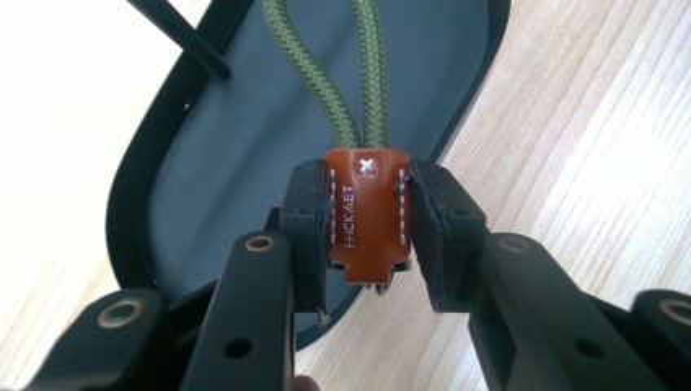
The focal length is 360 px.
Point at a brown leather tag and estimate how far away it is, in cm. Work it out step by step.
Position in the image: (367, 191)
Edge pixels: (367, 149), (367, 282)
Apparent size = 282 - 149 = 133 px
Physical size ≈ 3.8 cm
Depth = focal length · physical size / apparent size = 360 · 3.8 / 133 = 10.3 cm
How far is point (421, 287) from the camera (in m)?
0.22
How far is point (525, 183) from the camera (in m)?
0.22
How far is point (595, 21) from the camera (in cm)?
21.5
